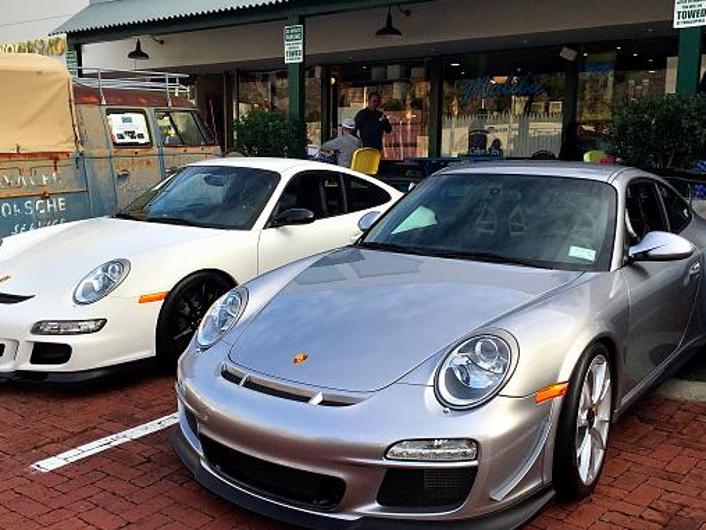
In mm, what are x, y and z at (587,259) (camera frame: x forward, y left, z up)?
(3839, -1165, 27)

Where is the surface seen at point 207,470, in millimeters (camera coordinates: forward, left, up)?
(3241, 612, -867)

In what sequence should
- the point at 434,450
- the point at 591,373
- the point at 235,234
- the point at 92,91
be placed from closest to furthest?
the point at 434,450
the point at 591,373
the point at 235,234
the point at 92,91

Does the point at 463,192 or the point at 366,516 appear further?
the point at 463,192

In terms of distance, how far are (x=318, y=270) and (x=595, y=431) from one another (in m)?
1.60

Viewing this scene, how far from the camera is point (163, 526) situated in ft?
10.5

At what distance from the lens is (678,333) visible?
449 centimetres

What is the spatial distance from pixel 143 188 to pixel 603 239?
5.68m

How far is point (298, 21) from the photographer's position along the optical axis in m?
11.9

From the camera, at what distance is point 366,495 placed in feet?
9.34

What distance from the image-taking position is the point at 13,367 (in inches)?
181

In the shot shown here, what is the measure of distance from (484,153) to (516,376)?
12.1 meters

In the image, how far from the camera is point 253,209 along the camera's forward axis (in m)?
5.66

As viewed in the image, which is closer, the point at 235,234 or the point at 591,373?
the point at 591,373

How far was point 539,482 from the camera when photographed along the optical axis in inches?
120

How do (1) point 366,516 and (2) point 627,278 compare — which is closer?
(1) point 366,516

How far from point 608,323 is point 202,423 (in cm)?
185

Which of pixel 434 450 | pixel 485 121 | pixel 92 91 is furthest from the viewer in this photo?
pixel 485 121

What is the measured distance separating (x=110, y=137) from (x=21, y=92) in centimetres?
100

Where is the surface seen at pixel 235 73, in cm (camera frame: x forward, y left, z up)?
(1857, 281, 459)

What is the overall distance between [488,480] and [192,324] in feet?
9.21

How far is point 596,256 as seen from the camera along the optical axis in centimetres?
384

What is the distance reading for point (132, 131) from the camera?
8.35 meters
